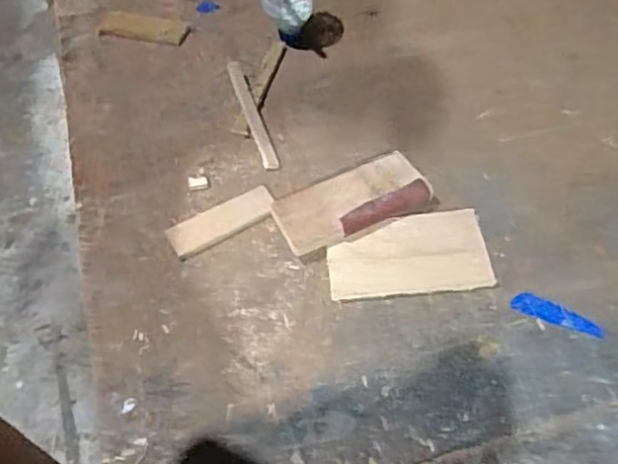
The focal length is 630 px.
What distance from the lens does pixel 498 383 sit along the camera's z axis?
543mm

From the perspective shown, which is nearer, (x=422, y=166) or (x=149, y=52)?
(x=422, y=166)

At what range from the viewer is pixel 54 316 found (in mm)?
1470

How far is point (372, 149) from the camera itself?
69.0 cm

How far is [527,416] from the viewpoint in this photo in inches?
20.68

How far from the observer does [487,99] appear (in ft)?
2.344

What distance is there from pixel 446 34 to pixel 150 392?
54.0 centimetres

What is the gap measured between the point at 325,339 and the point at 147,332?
0.544ft

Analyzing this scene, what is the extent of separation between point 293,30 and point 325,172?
0.676 ft

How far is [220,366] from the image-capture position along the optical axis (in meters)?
0.566

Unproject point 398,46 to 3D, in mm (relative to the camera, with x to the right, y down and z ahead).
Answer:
(110, -228, 778)

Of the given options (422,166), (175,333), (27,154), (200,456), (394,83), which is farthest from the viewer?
(27,154)

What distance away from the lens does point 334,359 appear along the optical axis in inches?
22.30

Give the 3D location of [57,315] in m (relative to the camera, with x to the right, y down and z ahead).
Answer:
(-0.583, 0.193, 1.469)

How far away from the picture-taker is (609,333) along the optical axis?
1.831ft

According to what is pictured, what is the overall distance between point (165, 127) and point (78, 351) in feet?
2.867

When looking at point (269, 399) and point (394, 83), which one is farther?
point (394, 83)

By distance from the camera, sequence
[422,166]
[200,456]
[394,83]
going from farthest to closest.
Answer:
[394,83], [422,166], [200,456]

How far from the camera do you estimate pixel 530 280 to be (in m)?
0.590

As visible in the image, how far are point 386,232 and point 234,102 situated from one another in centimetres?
24.9

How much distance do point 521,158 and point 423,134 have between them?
4.17 inches

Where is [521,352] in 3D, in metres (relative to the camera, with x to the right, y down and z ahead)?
(0.186, 0.105, 0.556)

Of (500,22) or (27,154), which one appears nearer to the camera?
(500,22)
